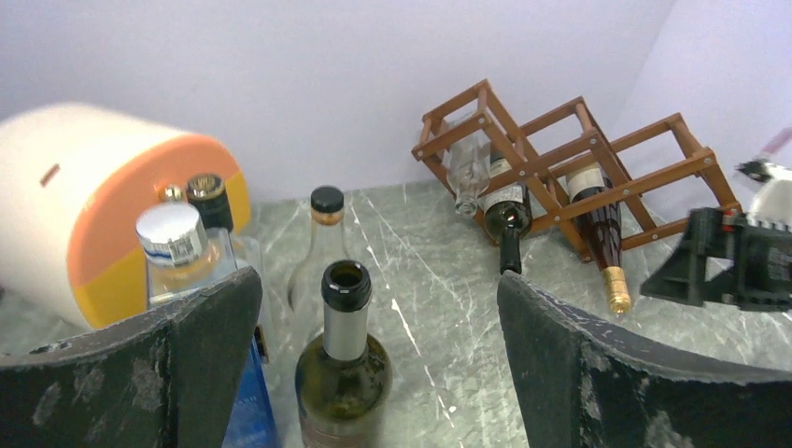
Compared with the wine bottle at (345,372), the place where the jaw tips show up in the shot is higher.
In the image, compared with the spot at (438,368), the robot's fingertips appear higher.
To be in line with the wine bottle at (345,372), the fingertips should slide 1 in to the left.
